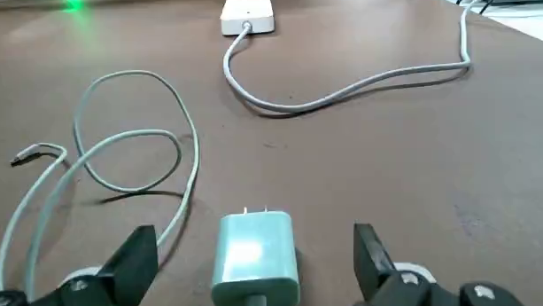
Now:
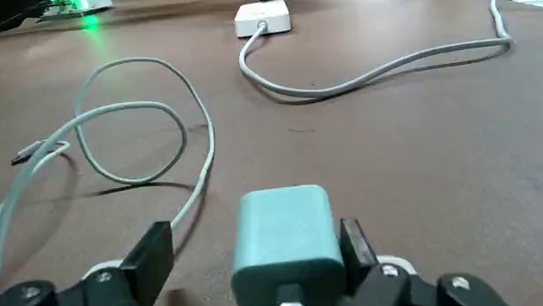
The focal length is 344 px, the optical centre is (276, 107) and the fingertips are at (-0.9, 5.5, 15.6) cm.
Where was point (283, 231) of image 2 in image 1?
[253, 253]
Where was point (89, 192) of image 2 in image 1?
[88, 200]
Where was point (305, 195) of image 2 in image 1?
[272, 220]
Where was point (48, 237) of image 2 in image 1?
[52, 243]
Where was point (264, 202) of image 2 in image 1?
[238, 225]
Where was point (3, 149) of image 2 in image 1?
[3, 150]
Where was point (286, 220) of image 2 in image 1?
[255, 243]
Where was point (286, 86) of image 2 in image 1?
[266, 101]
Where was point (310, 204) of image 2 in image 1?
[275, 229]
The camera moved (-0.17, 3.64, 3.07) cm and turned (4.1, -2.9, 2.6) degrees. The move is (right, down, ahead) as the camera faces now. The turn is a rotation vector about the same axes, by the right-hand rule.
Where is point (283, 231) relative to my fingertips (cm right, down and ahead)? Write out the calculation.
Same point in image 1: (253, 253)
Lens distortion: small
Corrected for the turn = (253, 253) rotated by (-4.1, 2.9, -2.6) degrees = (277, 283)
Parallax in y = 283 - 231 = 52 px
Pixels from centre = 283 - 107 = 176 px
Depth = (focal length × move down - pixels from centre × move ahead) / parallax = (344 × 3.64 - 176 × 3.07) / 52 = (1252.16 - 540.32) / 52 = 711.84 / 52 = 13.7 cm
Right of the camera = (x - centre x) × depth / focal length = (283 - 276) × 13.7 / 344 = 0.3 cm
Down from the camera = (y - centre y) × depth / focal length = (231 - 107) × 13.7 / 344 = 4.9 cm
Offset = (right, down, depth) - fingertips = (0.3, 4.9, 13.7) - (-0.9, 5.5, 15.6) = (1.2, -0.6, -1.9) cm
Would the fingertips close on that exact spot? yes
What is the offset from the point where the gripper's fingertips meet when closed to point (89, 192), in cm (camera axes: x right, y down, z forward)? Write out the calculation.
Same point in image 1: (88, 200)
Lens distortion: small
Corrected for the turn = (88, 200) rotated by (-4.1, 2.9, -2.6) degrees = (111, 232)
Parallax in y = 232 - 192 = 40 px
Pixels from centre = 232 - 107 = 125 px
Depth = (focal length × move down - pixels from centre × move ahead) / parallax = (344 × 3.64 - 125 × 3.07) / 40 = (1252.16 - 383.75) / 40 = 868.41 / 40 = 21.7 cm
Right of the camera = (x - centre x) × depth / focal length = (89 - 276) × 21.7 / 344 = -11.8 cm
Down from the camera = (y - centre y) × depth / focal length = (192 - 107) × 21.7 / 344 = 5.4 cm
Offset = (right, down, depth) - fingertips = (-11.8, 5.4, 21.7) - (-0.9, 5.5, 15.6) = (-10.9, -0.1, 6.1) cm
Would the fingertips close on that exact spot? no
